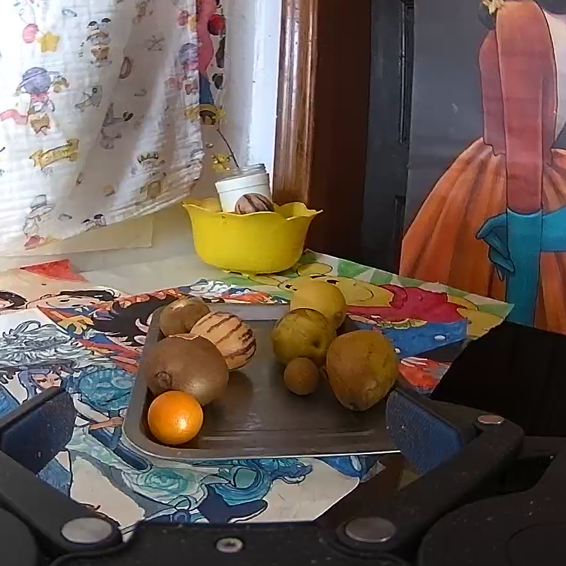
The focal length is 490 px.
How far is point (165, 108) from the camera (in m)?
0.711
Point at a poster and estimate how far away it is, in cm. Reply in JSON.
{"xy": [549, 168], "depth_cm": 73.6}
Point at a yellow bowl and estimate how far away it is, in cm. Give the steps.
Pixel: (262, 241)
Edges: (193, 235), (305, 239)
Apparent span = sqrt((305 - 193)^2 + (239 - 235)^2) = 112 px
Real span: about 16.7 cm
Distance = focal length * real span / apparent span = 490 * 16.7 / 112 = 73.1 cm
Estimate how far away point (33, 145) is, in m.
0.543
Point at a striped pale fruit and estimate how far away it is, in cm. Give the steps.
Pixel: (233, 337)
Edges: (205, 315), (250, 358)
Apparent span = sqrt((250 - 205)^2 + (358 - 315)^2) = 62 px
Real span: about 4.9 cm
Distance = focal length * real span / apparent span = 490 * 4.9 / 62 = 38.7 cm
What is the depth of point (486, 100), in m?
0.789
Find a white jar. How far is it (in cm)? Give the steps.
Pixel: (251, 180)
Edges: (218, 195), (268, 179)
Apparent span = sqrt((268 - 218)^2 + (195 - 179)^2) = 52 px
Real span: about 7.8 cm
Distance = focal length * real span / apparent span = 490 * 7.8 / 52 = 73.5 cm
